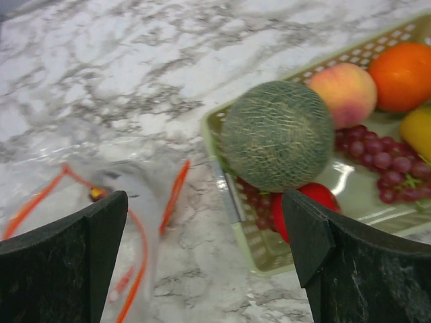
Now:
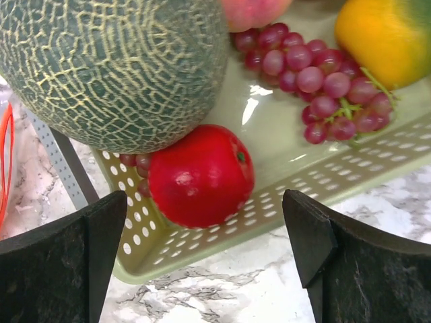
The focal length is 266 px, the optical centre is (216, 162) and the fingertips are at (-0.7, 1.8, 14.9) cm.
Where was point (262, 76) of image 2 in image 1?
[349, 156]
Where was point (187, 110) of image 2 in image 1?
[314, 168]
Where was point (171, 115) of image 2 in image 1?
[307, 170]
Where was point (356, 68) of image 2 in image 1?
[415, 155]
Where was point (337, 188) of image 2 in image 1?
[402, 228]
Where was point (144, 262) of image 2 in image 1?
[265, 265]
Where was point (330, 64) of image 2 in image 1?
[396, 152]
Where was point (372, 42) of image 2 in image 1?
[425, 139]
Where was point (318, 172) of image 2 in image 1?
[391, 223]
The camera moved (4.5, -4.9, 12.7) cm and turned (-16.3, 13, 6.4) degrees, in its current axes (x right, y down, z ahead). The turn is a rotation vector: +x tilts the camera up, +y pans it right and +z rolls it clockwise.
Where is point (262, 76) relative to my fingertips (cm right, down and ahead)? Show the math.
Same point in image 1: (349, 156)
Lens distortion: small, but the parallax is too slight for a reliable depth
Depth by eye ≈ 22.2 cm
Right of the camera = (x − centre x) × depth ÷ focal length = (262 − 216) × 22.2 ÷ 266 = 3.8 cm
Down from the camera = (y − centre y) × depth ÷ focal length = (76 − 162) × 22.2 ÷ 266 = -7.2 cm
From the fingertips = (right, down, depth) − fingertips = (3.8, -7.2, 22.2) − (-0.7, 1.8, 14.9) = (4.5, -9.0, 7.3) cm
Between the fingers? no
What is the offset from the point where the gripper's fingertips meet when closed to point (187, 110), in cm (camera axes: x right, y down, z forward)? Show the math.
Same point in image 1: (314, 168)
Lens distortion: small
Corrected for the turn = (314, 168) rotated by (16.3, -13, -6.4) degrees = (248, 85)
Shift in x = 248 − 187 = 61 px
Pixels from centre = 248 − 216 = 32 px
Depth = (focal length × move right − pixels from centre × move ahead) ÷ shift = (266 × 4.5 − 32 × 12.7) ÷ 61 = (1197 − 406.4) ÷ 61 = 790.6 ÷ 61 = 13.0 cm
Right of the camera = (x − centre x) × depth ÷ focal length = (187 − 216) × 13.0 ÷ 266 = -1.4 cm
Down from the camera = (y − centre y) × depth ÷ focal length = (110 − 162) × 13.0 ÷ 266 = -2.5 cm
From the fingertips = (right, down, depth) − fingertips = (-1.4, -2.5, 13.0) − (-0.7, 1.8, 14.9) = (-0.7, -4.3, -1.9) cm
Between the fingers? no
